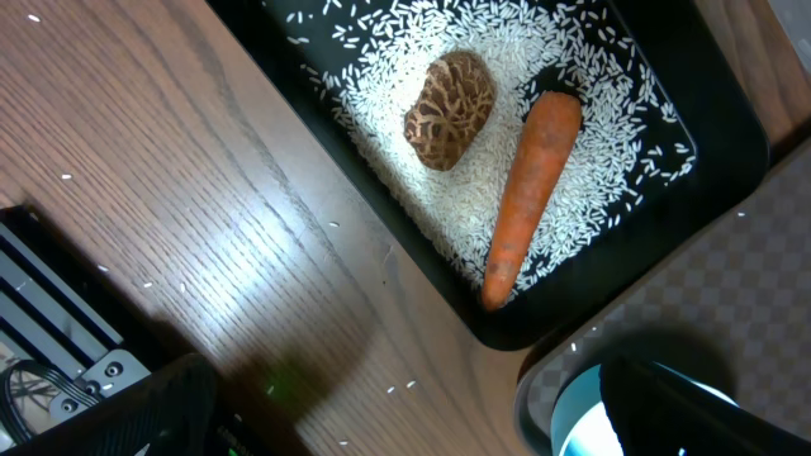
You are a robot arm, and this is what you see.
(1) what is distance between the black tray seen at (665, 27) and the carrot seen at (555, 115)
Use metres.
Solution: 0.076
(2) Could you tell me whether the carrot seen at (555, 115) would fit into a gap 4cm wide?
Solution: yes
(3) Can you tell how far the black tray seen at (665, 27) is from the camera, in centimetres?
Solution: 21.8
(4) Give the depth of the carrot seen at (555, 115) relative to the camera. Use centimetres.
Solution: 22.0
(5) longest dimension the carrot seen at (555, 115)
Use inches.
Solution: 5.4
